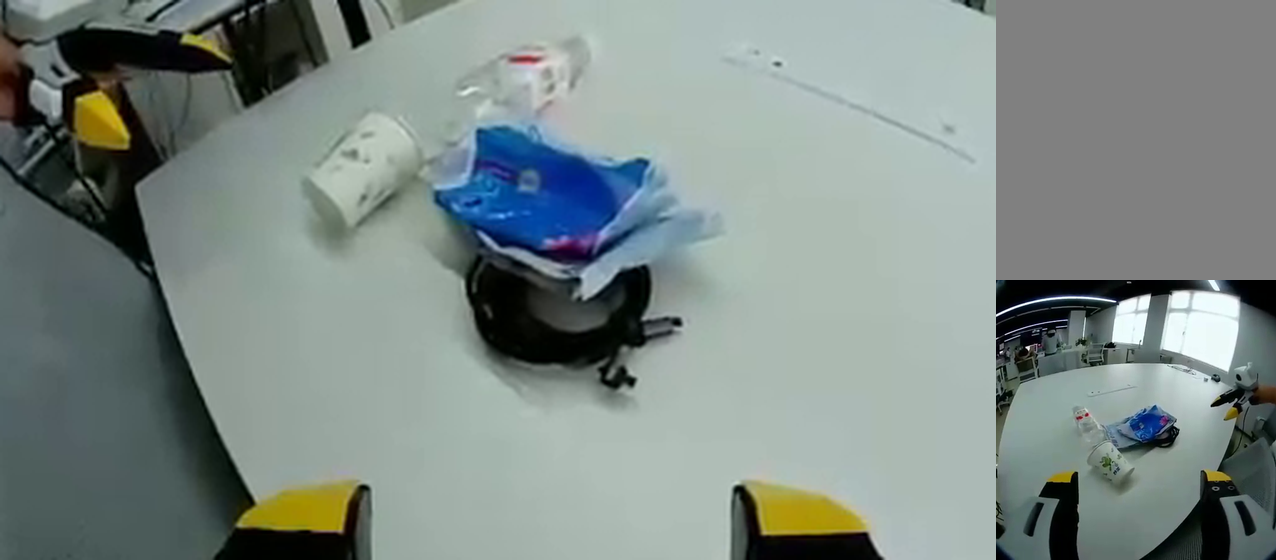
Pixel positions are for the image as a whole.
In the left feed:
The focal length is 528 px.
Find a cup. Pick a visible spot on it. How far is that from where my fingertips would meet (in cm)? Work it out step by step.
Where the fingertips would meet: at (581, 469), depth ~ 12.8 cm
Cup: at (363, 168), depth ~ 36.6 cm
Forward = object depth - fingertip depth = 36.6 - 12.8 = 23.8 cm
Right of the fingertips ~ -13.8 cm
Down from the fingertips ~ -11.8 cm
Distance = sqrt(forward**2 + right**2 + down**2) = sqrt(23.8**2 + (-13.8)**2 + (-11.8)**2) = 29.9 cm
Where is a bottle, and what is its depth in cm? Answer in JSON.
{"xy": [533, 75], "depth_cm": 43.6}
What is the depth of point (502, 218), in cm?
31.2
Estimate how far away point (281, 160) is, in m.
0.490
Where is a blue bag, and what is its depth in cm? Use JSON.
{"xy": [549, 196], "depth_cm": 32.3}
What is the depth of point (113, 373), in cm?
27.5
